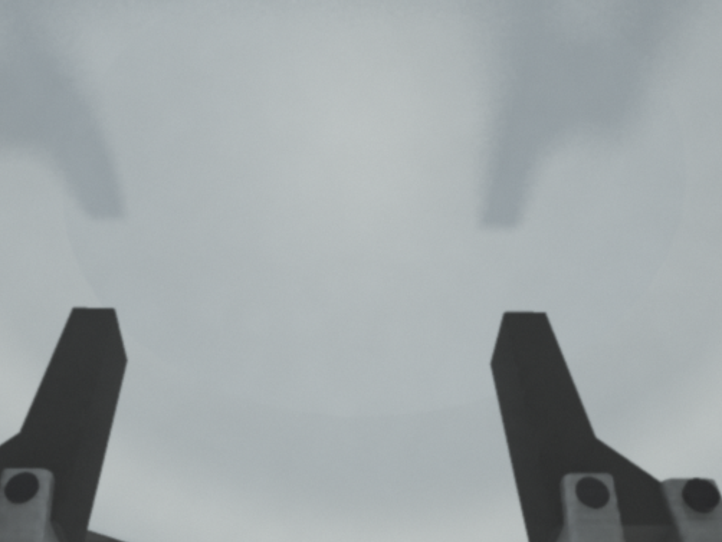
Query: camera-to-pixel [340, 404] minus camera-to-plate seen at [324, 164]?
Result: The gap is 0.054 m.
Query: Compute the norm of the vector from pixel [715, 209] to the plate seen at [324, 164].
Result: Around 0.074 m.
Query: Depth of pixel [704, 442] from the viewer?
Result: 0.180 m or so.
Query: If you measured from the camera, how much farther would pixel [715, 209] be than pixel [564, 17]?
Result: Something like 0.027 m.
